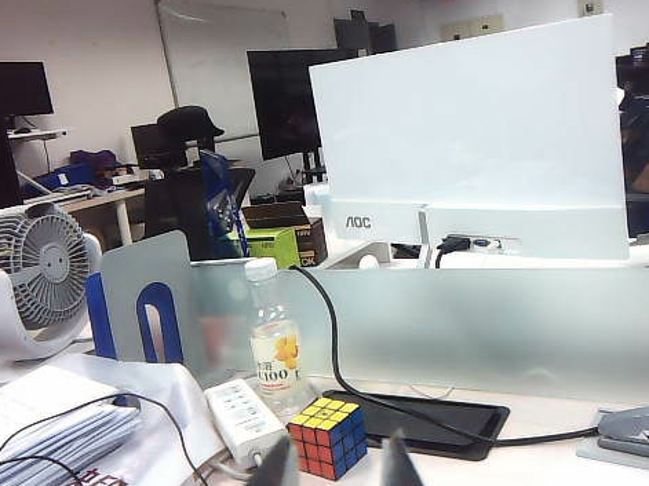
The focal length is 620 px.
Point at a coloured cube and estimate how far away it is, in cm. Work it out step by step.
Location: (328, 437)
Edges: (317, 398), (344, 473)
Span in the image = √((344 - 317)² + (473 - 398)²) = 80 px
Physical span ≈ 8.6 cm
Depth = focal length × physical span / span in the image = 620 × 8.6 / 80 = 66.7 cm
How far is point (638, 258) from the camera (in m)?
1.025
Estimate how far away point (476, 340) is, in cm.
81.3
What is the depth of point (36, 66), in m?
3.900
